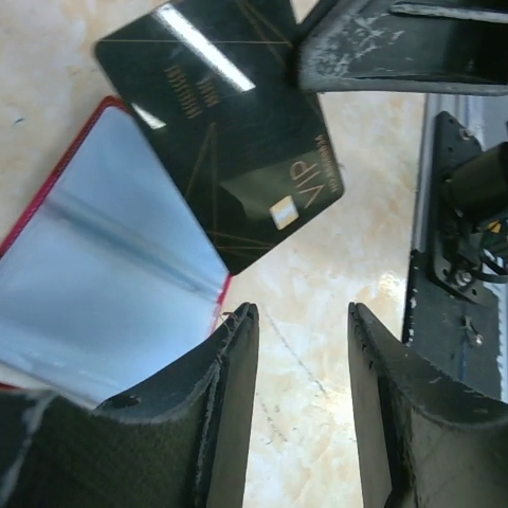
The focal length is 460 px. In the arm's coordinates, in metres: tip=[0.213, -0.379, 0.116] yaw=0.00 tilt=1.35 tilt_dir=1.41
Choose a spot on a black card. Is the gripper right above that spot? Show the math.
Black card: pixel (196, 60)
Where the gripper would land: (184, 364)
Gap right in the image: about -0.055 m, ignoring height (the point only appears right of the landing spot because of the viewpoint)
Gap up in the image: about 0.050 m
Image right, in the arm's axes = (cos(yaw), sin(yaw)) = (cos(0.00), sin(0.00)) = (1.000, 0.000)
Image up, in the arm's axes = (-sin(yaw), cos(yaw)) = (0.000, 1.000)
Move = gap right * image right + gap up * image up = -0.055 * (1.000, 0.000) + 0.050 * (0.000, 1.000) = (-0.055, 0.050) m
Goal = tip + move = (0.213, -0.379) + (-0.055, 0.050) = (0.158, -0.329) m
Length of the move = sqrt((-0.055)^2 + 0.050^2) = 0.074 m
Lined up (within 0.02 m)? 0.074 >= 0.02, so no
